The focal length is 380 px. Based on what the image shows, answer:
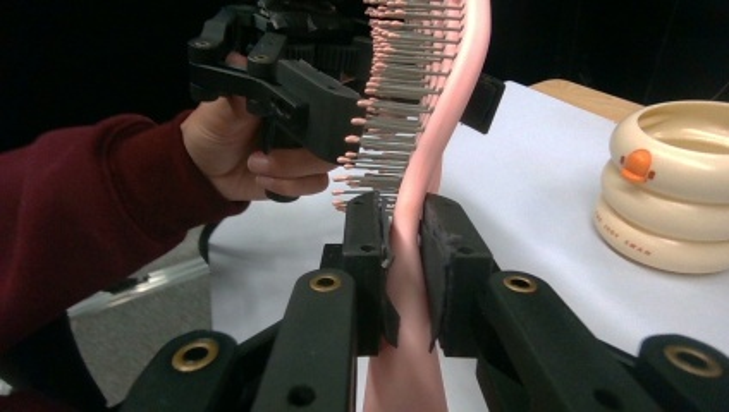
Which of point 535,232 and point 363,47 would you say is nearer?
point 363,47

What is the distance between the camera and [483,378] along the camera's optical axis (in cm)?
7.5

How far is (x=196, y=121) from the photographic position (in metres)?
0.216

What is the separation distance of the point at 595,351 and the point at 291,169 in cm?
18.9

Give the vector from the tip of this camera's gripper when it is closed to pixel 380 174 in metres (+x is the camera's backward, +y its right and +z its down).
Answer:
(-0.006, -0.003, -0.016)

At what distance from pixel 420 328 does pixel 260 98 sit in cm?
11.6

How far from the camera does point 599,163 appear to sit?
39.8 cm

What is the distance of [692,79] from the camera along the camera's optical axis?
1.233 metres

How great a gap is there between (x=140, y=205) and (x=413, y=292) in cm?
21.4

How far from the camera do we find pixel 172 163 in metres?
0.233

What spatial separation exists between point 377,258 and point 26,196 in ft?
0.855

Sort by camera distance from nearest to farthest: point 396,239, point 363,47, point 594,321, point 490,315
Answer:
point 490,315 → point 396,239 → point 363,47 → point 594,321

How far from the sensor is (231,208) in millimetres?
262

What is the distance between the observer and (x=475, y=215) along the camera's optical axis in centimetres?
36.6

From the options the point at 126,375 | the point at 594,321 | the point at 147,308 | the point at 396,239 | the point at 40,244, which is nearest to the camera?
the point at 396,239

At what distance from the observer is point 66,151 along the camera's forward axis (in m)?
0.234

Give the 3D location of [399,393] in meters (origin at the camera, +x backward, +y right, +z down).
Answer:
(-0.086, 0.008, 0.043)

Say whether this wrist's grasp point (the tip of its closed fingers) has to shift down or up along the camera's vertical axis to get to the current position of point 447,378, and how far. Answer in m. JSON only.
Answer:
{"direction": "down", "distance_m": 0.107}

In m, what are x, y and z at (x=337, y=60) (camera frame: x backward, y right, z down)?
(-0.198, -0.014, -0.077)

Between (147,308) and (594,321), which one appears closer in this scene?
(594,321)

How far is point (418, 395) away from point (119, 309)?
1.699 m

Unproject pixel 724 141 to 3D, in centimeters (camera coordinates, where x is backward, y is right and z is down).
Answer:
(-27.2, 26.4, -4.7)

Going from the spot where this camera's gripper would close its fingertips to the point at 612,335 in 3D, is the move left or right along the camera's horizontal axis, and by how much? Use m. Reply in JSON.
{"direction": "right", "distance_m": 0.157}

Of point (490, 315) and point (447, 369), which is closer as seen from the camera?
point (490, 315)

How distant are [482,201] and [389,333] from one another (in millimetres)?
319

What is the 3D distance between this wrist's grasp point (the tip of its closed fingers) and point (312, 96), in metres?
0.063

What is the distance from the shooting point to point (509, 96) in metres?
0.569
